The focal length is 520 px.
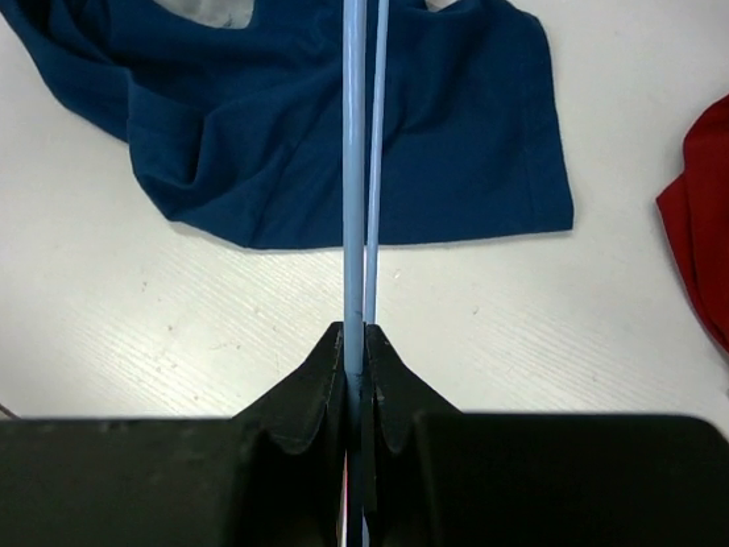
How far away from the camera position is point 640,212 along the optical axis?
0.324 m

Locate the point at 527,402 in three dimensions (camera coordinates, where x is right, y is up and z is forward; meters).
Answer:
(0.099, -0.078, 0.316)

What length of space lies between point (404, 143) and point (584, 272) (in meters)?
0.140

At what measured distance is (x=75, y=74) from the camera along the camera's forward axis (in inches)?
13.78

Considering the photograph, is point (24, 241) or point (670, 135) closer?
point (670, 135)

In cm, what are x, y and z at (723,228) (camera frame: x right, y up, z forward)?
(21.1, 2.6, 30.6)

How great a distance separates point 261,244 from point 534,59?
216mm

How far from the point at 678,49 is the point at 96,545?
41.0 cm

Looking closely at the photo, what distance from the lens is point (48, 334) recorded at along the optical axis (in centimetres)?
34.8

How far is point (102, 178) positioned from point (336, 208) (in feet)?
0.560

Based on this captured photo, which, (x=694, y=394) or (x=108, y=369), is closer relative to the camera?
(x=694, y=394)

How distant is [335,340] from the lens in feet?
0.408

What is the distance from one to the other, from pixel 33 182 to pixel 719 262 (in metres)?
0.454

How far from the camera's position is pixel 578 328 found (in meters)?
0.319

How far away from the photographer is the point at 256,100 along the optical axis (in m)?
0.333

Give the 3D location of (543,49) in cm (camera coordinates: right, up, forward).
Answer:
(11.7, 14.7, 33.7)

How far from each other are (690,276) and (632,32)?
0.164 metres

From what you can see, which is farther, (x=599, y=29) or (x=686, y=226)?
(x=599, y=29)

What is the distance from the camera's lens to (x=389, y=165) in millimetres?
338

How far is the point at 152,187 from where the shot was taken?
33.4cm

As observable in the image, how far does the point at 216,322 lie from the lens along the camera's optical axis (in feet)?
1.111
